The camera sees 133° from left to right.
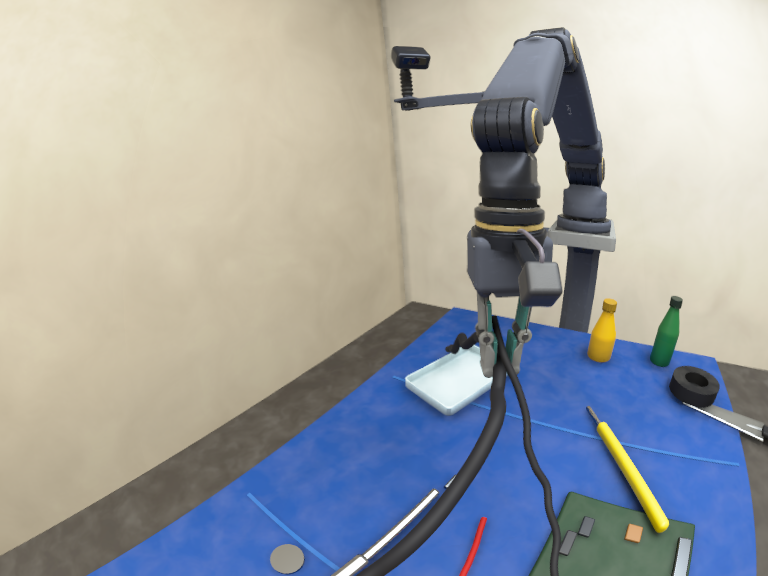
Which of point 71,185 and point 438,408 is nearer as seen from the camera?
point 438,408

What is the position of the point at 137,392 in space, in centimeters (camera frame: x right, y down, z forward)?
(-87.2, 37.0, 90.7)

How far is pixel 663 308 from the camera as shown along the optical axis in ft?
4.029

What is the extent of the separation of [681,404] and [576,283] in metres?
0.445

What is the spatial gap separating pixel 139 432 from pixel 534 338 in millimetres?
1333

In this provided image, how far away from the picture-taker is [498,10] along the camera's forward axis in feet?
3.915

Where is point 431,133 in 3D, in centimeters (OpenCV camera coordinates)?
(26.4, -86.0, 169.9)

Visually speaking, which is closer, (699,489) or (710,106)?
(699,489)

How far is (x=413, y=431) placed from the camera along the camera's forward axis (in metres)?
0.491

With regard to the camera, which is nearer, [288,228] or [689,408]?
[689,408]

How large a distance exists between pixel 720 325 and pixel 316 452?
6.113 ft

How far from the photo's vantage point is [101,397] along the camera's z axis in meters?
0.792

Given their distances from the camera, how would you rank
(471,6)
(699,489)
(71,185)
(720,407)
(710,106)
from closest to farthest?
(699,489) → (720,407) → (71,185) → (710,106) → (471,6)

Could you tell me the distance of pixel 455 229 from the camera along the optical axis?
5.994ft

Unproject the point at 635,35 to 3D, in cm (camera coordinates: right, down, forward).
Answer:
(112.9, -113.4, 86.7)

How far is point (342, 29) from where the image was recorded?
135.7 centimetres

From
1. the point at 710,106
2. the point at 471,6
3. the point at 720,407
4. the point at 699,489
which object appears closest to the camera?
the point at 699,489

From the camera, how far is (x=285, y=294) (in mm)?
1419

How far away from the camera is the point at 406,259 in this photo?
2.108m

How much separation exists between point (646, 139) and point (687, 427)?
131.1 centimetres

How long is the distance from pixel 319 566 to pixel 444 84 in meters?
1.937

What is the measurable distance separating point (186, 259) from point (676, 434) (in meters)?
1.396

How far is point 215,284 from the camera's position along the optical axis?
1.136 m
